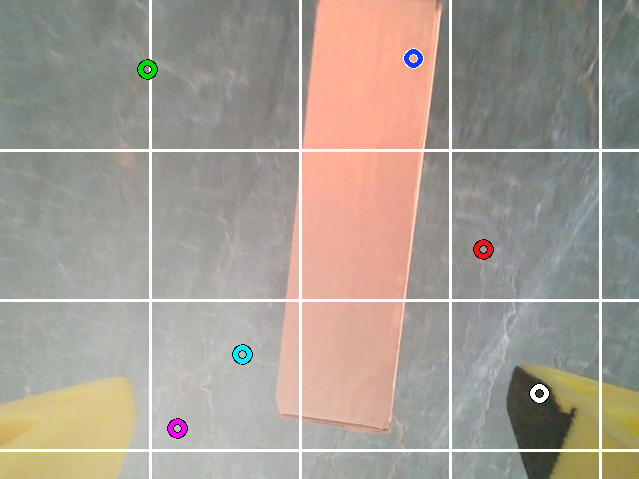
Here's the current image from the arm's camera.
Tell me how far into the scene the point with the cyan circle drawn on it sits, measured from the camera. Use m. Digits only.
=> 0.242
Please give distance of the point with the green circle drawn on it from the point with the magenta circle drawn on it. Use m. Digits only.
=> 0.227
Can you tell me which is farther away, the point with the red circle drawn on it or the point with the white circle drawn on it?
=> point with the red circle drawn on it
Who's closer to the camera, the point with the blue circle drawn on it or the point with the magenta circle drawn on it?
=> point with the blue circle drawn on it
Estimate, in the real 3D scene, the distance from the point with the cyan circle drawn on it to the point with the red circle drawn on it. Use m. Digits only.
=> 0.158
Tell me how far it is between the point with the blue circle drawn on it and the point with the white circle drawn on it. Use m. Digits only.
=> 0.107
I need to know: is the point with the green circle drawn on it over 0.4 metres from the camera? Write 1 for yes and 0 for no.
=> 0
